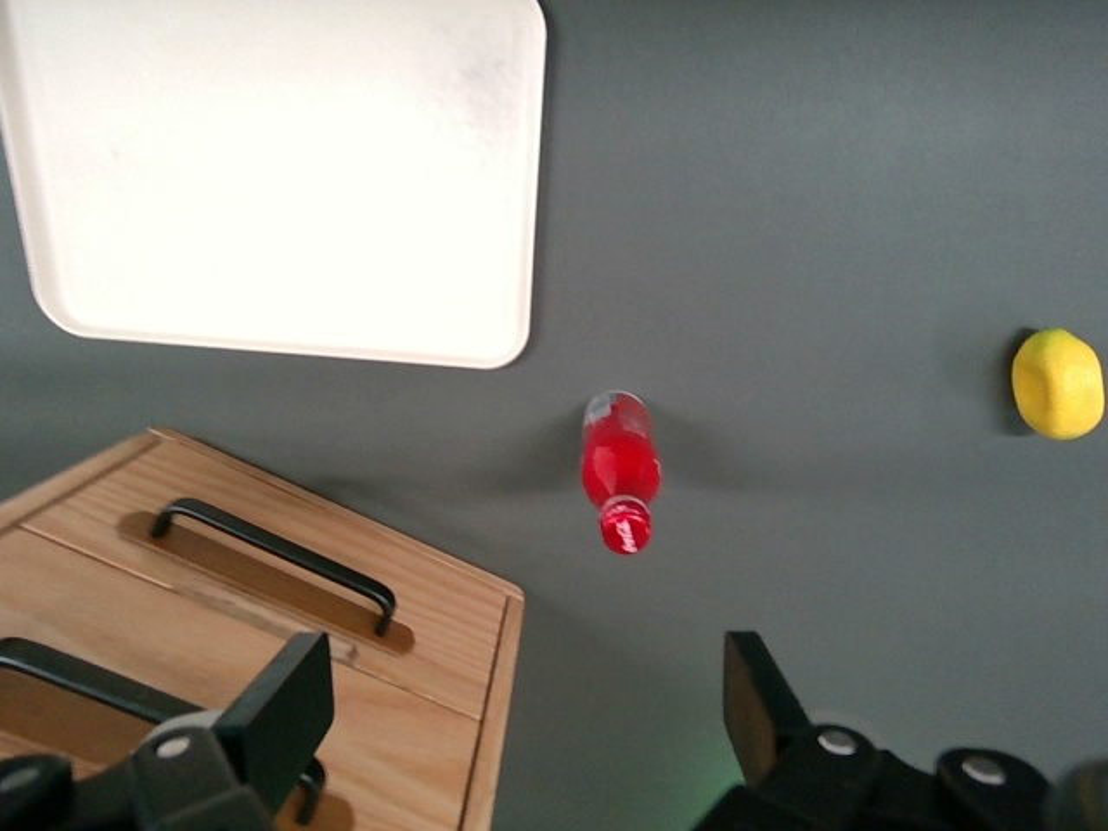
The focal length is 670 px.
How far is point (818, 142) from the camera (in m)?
0.465
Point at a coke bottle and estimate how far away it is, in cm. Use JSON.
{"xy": [620, 466], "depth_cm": 41.1}
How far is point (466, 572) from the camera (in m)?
0.564
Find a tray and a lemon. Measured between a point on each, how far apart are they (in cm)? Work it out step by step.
Tray: pixel (277, 172), depth ≈ 47.9 cm
Lemon: pixel (1056, 381), depth ≈ 47.1 cm
Gap in the image plane ≈ 57.9 cm
Depth gap = 47.9 − 47.1 = 0.8 cm
Distance = √(gap in the image plane² + depth gap²) = √(57.9² + 0.8²) = 57.9 cm
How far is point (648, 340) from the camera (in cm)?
51.4
